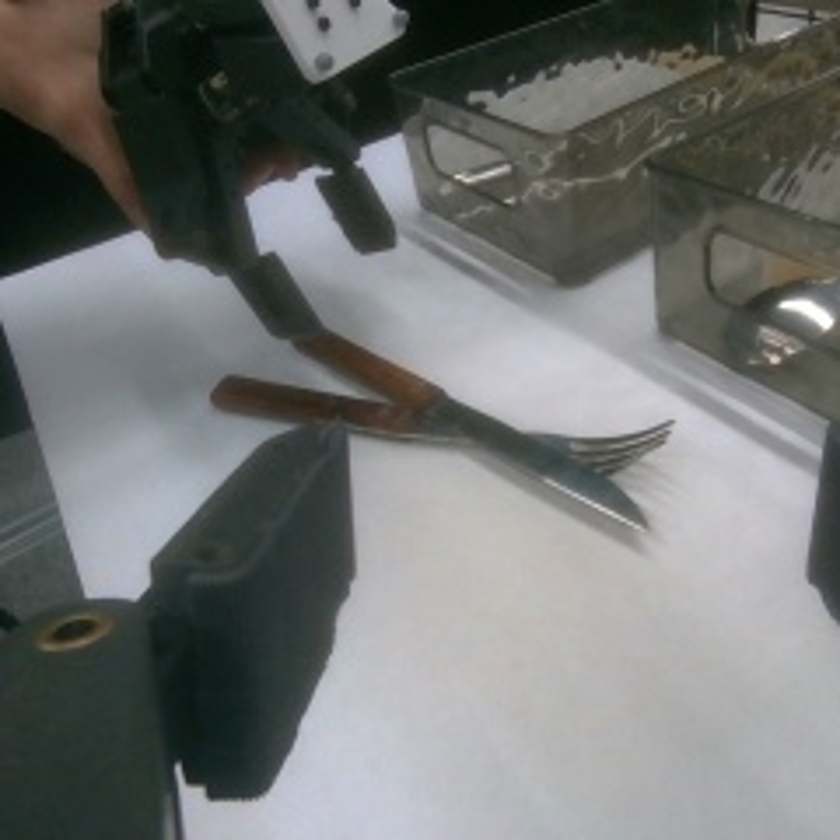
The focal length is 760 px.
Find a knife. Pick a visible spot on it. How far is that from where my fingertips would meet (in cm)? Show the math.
Where the fingertips would meet: pixel (573, 465), depth ≈ 11.2 cm
Knife: pixel (264, 281), depth ≈ 30.0 cm
Ahead = object depth - fingertip depth = 30.0 - 11.2 = 18.8 cm
Right of the fingertips ≈ -10.7 cm
Down from the fingertips ≈ -6.1 cm
Distance = sqrt(ahead^2 + right^2 + down^2) = sqrt(18.8^2 + (-10.7)^2 + (-6.1)^2) = 22.5 cm
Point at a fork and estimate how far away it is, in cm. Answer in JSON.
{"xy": [243, 393], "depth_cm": 32.9}
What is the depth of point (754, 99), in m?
0.381
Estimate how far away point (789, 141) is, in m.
0.331
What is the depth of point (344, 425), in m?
0.310
